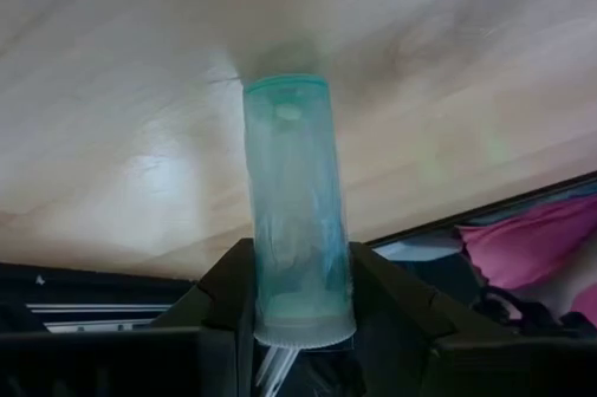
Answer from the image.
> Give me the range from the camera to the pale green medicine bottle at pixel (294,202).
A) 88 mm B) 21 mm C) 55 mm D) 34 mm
A
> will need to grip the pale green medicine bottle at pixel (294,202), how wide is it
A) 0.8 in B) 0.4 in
A
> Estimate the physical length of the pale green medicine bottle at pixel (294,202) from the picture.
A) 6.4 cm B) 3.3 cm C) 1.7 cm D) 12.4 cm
A
